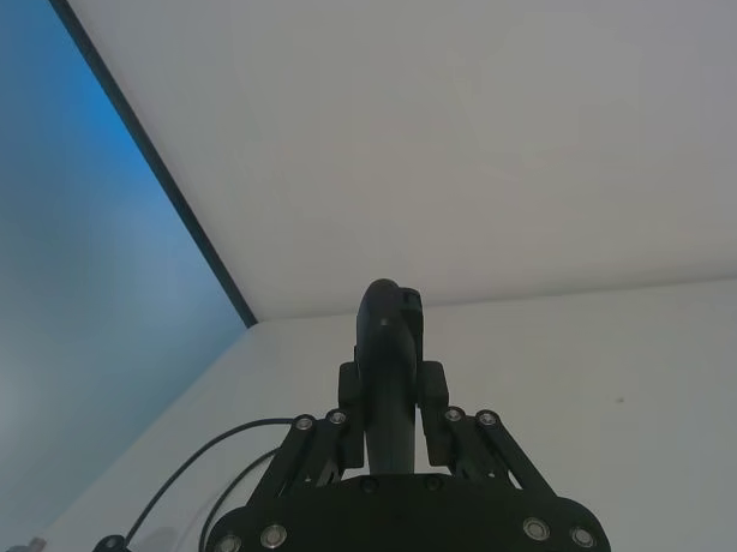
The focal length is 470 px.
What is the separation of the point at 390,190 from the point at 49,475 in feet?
2.00

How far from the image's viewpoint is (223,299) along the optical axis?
0.83 metres

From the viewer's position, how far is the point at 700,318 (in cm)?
44.5

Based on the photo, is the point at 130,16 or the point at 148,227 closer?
the point at 130,16

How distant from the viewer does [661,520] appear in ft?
1.01

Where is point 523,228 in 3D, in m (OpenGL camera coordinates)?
(0.183, 0.056, -0.554)

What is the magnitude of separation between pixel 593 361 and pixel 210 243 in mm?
613

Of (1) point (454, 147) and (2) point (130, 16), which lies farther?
(2) point (130, 16)

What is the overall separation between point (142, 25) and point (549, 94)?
0.52 meters

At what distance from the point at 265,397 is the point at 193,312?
261mm

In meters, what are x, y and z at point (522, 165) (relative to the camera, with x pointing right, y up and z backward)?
(0.168, 0.121, -0.514)

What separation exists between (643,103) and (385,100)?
26.1cm

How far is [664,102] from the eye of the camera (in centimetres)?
42.9

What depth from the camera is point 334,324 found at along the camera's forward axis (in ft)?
2.38

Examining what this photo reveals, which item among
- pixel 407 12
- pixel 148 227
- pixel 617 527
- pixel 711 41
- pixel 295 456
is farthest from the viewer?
pixel 148 227

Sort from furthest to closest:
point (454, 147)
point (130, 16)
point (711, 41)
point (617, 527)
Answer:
point (130, 16) → point (454, 147) → point (711, 41) → point (617, 527)

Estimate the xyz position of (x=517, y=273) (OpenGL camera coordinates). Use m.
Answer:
(0.187, 0.004, -0.590)

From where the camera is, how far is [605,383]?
0.42 meters

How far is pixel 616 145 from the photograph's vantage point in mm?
465

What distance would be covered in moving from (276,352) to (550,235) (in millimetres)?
423

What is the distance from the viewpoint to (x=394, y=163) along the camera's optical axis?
577 mm

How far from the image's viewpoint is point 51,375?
0.64m

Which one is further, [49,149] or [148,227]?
[148,227]
